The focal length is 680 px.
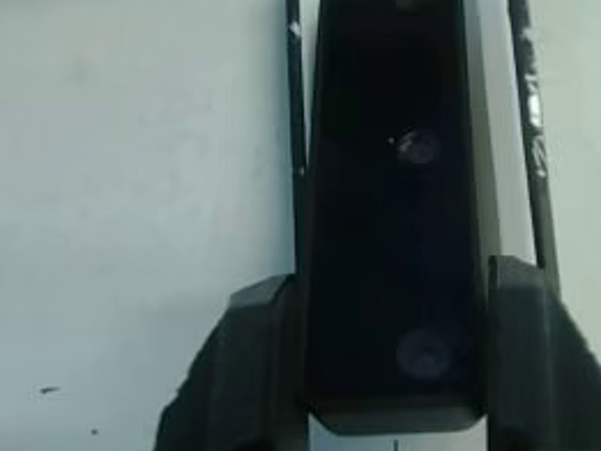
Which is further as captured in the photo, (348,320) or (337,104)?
(337,104)

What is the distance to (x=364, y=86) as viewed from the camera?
0.422 feet

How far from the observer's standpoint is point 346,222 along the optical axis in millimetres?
116

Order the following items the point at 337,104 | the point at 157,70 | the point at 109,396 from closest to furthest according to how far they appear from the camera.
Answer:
the point at 337,104 < the point at 109,396 < the point at 157,70

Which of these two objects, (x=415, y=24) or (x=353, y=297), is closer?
(x=353, y=297)

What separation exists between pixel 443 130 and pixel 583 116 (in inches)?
2.04

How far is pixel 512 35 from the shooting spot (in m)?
0.139

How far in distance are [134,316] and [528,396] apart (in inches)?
3.95

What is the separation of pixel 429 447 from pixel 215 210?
7.1 cm

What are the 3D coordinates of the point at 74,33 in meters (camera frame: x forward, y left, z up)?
(0.181, 0.054, 0.046)

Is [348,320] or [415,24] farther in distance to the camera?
[415,24]

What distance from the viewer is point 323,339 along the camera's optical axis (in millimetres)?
108

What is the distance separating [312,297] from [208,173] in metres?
0.061

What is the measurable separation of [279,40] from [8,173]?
0.232 ft

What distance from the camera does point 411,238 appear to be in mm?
111

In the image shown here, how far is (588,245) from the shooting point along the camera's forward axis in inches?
5.61

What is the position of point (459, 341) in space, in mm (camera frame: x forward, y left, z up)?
(101, -24, -18)

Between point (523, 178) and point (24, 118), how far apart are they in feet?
0.387

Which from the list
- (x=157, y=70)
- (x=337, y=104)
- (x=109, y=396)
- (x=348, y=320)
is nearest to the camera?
(x=348, y=320)

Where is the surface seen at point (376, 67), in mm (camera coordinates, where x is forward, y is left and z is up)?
(130, -14, 29)

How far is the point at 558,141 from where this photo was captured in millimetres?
151

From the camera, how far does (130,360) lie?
0.151 meters

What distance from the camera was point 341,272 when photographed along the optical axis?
0.368 ft
